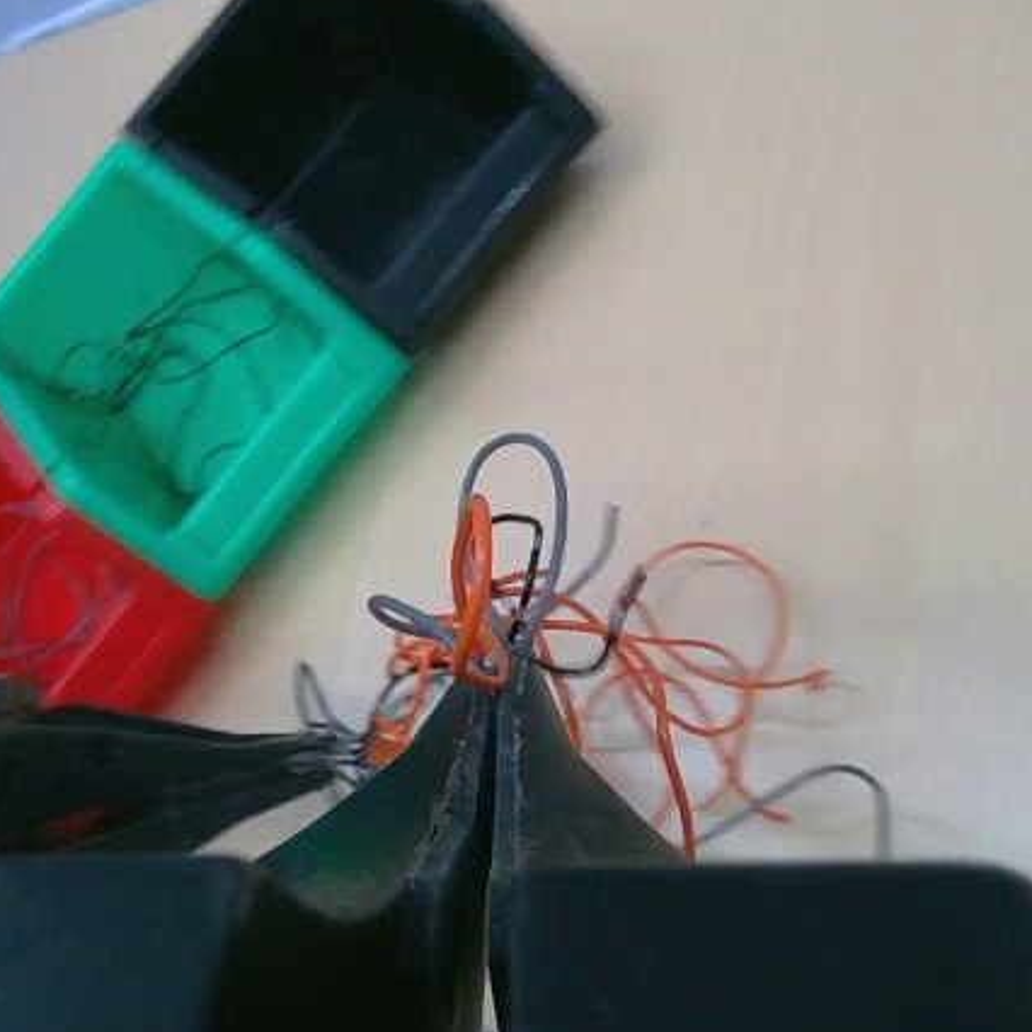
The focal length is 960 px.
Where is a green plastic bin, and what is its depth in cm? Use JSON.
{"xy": [173, 367], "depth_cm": 46.7}
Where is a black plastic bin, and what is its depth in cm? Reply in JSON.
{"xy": [371, 117], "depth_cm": 47.1}
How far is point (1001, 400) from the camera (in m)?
0.290
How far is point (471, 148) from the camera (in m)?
0.430
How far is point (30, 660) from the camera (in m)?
0.438
